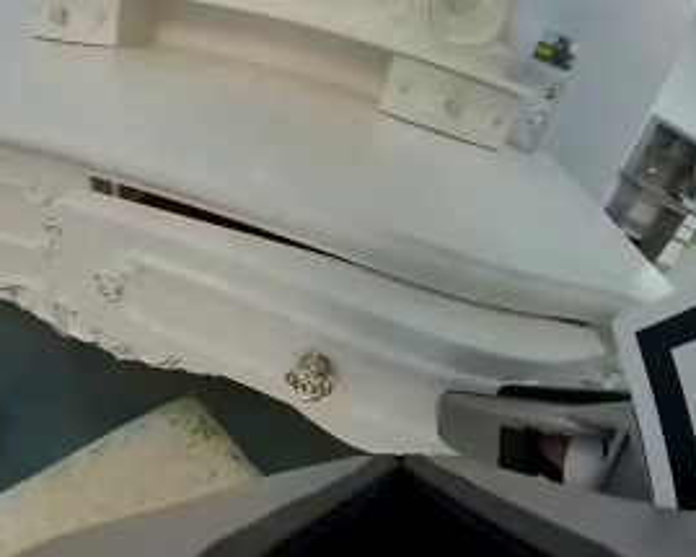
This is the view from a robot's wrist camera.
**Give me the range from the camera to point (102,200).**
27.7 centimetres.

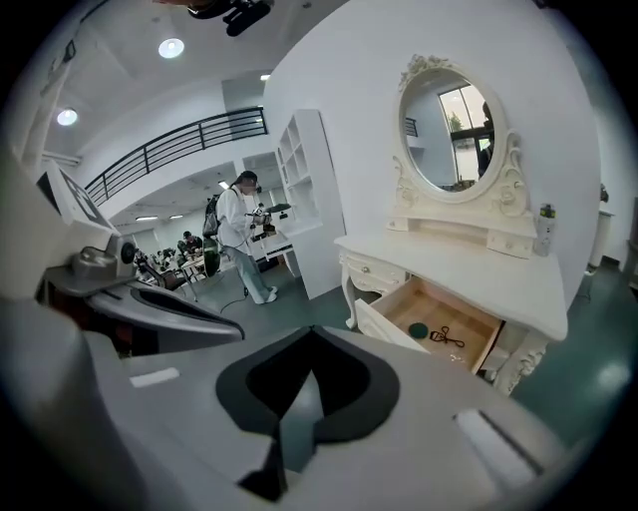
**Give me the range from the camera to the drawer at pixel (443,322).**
34.6 centimetres.

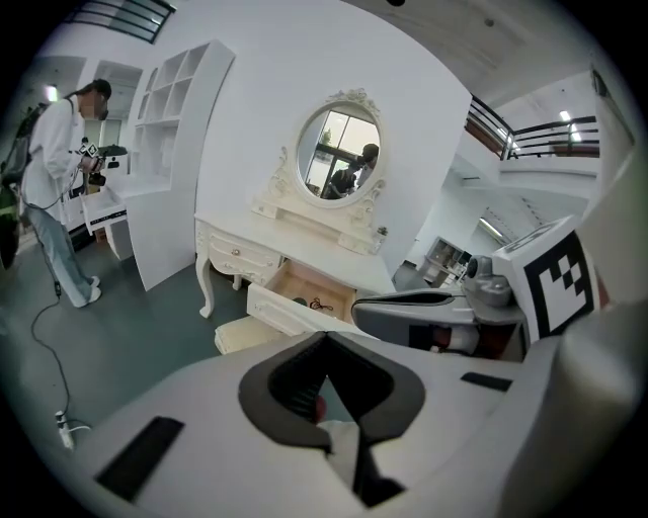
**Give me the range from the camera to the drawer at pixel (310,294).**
61.4 centimetres.

